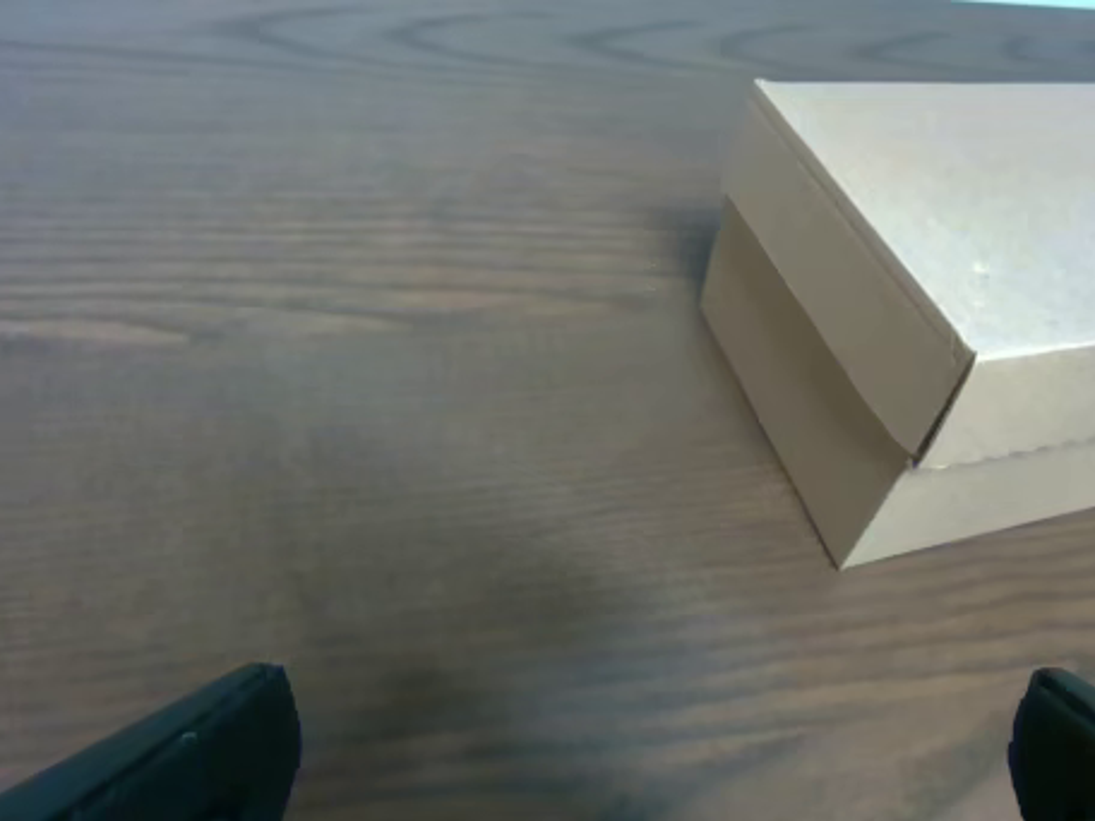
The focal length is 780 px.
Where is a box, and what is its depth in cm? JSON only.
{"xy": [1045, 296], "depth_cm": 20.0}
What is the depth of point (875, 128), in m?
0.246
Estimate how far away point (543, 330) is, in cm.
31.2
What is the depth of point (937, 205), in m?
0.221
